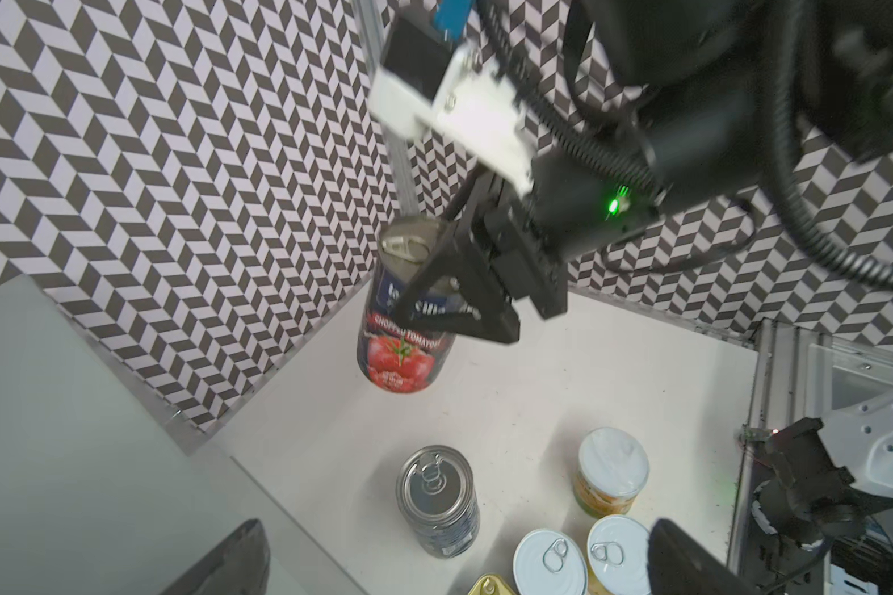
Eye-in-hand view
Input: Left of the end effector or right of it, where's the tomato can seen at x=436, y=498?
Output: left
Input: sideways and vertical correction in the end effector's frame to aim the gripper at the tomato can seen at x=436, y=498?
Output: 0.5 in to the left, then 10.0 in down
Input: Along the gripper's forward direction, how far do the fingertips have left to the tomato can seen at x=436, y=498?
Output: 8.8 in
